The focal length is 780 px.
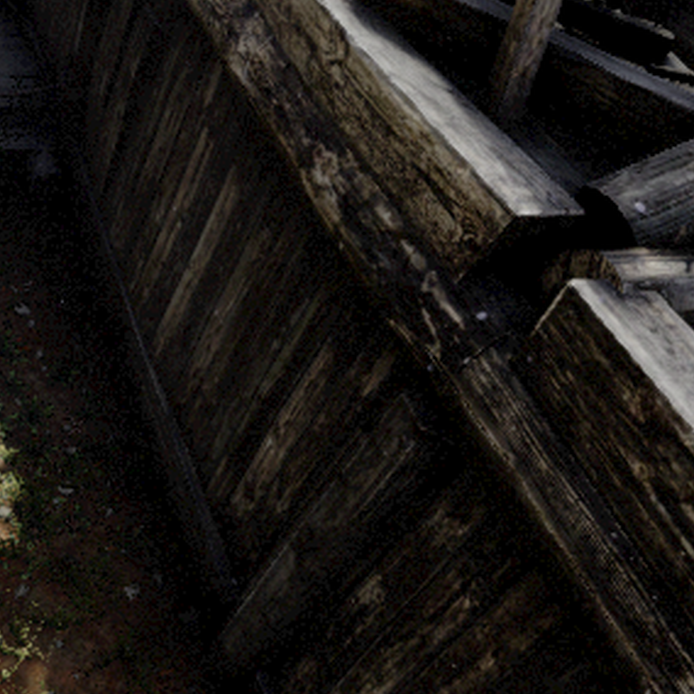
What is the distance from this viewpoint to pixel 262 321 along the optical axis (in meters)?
4.37

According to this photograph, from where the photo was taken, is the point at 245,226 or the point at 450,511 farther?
the point at 245,226

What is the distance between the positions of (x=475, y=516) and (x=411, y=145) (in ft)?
5.07

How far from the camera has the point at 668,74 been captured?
4.44m

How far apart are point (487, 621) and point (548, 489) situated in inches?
27.0

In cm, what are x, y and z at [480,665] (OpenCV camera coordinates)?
(51, 122, 308)

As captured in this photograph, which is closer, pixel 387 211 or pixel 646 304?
pixel 646 304

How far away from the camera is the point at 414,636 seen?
133 inches

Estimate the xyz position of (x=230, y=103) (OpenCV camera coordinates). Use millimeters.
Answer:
(-696, -1464, 4626)

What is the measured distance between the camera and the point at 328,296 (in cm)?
387

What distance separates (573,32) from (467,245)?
8.98 feet

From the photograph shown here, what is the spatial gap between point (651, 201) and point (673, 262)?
0.26 meters

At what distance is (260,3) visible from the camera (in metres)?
4.26

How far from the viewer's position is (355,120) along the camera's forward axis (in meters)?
3.57

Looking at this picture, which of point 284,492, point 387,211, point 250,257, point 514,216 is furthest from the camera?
point 250,257

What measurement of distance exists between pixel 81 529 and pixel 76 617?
0.67m

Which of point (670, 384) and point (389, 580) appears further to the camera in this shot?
point (389, 580)

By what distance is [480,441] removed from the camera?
2.92m

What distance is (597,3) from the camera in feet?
15.9

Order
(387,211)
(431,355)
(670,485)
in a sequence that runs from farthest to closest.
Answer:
(387,211) → (431,355) → (670,485)

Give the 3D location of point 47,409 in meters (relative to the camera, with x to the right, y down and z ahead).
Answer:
(-2.11, 0.43, 5.52)

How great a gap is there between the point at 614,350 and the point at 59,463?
3.98 m

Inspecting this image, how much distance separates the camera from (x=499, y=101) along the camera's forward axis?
11.2 feet
